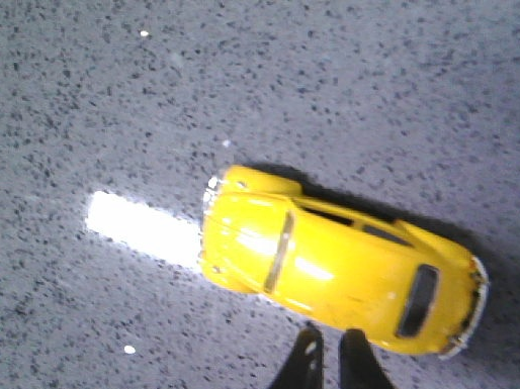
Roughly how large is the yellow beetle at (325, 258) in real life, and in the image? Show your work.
True size ≈ 10.9 cm
Edges: (203, 212), (480, 317)
Size in pixels = √((480 − 203)² + (317 − 212)²) = 296 px
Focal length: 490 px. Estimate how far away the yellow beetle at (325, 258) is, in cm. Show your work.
Distance = focal length × true size ÷ size in pixels = 490 × 10.9 ÷ 296 = 18.0 cm
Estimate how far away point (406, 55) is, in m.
0.19
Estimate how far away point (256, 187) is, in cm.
18.3
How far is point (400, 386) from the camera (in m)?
0.20
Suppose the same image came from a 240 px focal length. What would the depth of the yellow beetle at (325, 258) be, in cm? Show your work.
Distance = focal length × true size ÷ size in pixels = 240 × 10.9 ÷ 296 = 8.8 cm
